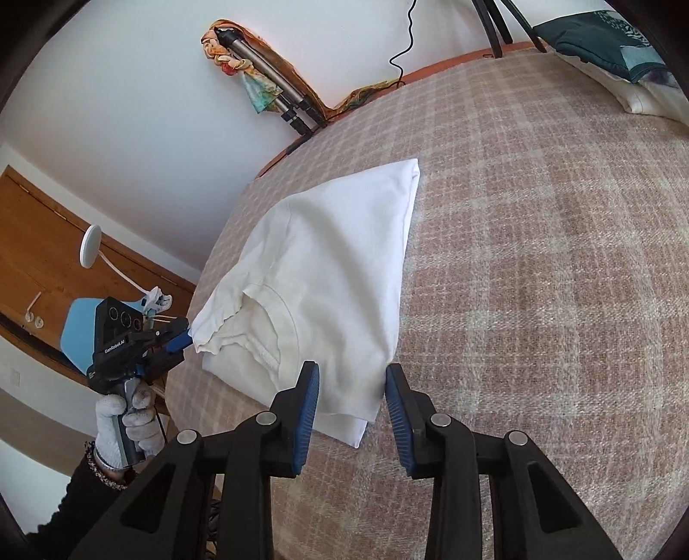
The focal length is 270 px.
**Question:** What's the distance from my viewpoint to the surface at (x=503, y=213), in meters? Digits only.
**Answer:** 0.130

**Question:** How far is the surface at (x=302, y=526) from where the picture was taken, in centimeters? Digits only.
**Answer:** 12.4

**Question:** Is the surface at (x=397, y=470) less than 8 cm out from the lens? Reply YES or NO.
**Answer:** NO

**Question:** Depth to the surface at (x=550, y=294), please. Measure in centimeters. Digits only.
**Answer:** 9.6

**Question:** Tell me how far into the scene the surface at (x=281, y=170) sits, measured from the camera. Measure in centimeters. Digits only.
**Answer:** 46.7

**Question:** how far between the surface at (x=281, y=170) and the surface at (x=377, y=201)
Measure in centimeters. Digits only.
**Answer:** 36.5

